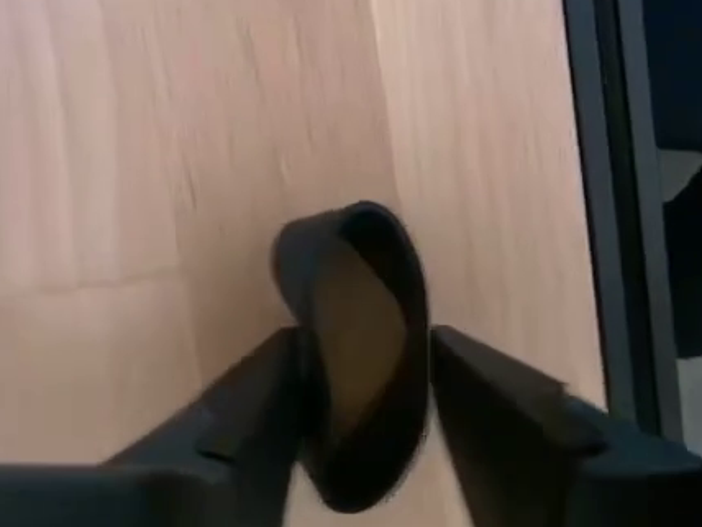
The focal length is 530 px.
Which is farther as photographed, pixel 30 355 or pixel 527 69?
pixel 527 69

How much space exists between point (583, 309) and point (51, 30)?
0.418 ft

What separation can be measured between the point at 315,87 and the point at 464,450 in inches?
2.93

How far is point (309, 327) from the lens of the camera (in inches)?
4.02

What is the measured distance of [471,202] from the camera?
4.70 inches

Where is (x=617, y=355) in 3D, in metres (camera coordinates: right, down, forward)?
(0.063, 0.022, 0.130)

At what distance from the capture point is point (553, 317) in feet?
0.415

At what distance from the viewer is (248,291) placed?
109 mm

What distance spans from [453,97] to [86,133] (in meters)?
0.076

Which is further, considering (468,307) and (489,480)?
(468,307)

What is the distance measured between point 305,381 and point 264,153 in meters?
0.046

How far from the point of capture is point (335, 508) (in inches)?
4.09

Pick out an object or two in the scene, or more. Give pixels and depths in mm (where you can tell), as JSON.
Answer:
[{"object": "black frame rail", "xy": [619, 192], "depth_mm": 126}, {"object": "black rubber band", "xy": [355, 274]}]

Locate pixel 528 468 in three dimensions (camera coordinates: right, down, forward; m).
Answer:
(0.022, 0.026, 0.069)

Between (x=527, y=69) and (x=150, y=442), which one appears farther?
(x=527, y=69)

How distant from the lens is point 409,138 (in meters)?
0.115

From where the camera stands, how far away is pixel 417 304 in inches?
4.30

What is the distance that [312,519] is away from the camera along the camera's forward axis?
11.6 cm
